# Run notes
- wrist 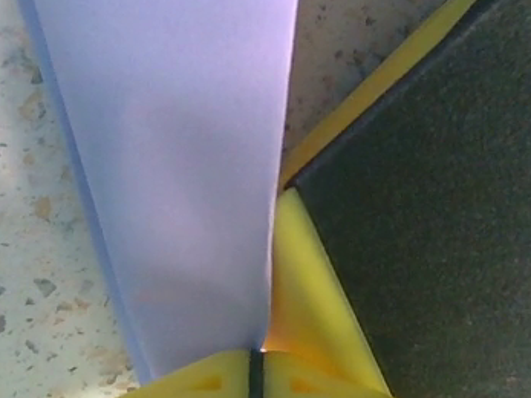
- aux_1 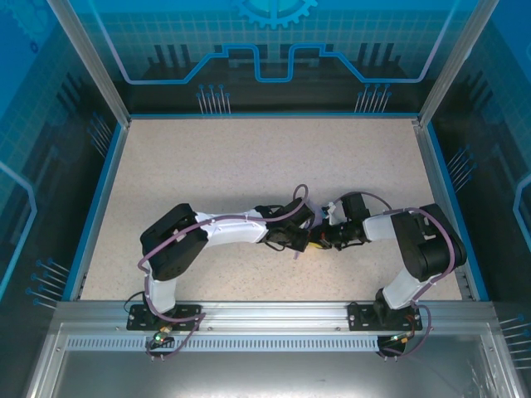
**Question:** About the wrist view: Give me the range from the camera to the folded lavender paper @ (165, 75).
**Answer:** about 8.9 cm

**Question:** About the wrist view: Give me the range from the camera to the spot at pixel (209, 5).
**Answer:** about 8.9 cm

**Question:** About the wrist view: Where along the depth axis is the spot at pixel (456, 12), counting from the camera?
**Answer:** about 7.4 cm

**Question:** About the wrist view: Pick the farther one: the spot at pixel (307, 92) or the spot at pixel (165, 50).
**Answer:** the spot at pixel (307, 92)

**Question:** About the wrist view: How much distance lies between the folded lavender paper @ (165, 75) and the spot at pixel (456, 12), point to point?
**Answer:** about 4.2 cm

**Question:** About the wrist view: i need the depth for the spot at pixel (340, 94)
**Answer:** about 11.7 cm

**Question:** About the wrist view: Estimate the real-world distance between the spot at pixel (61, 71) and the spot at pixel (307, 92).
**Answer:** about 4.6 cm

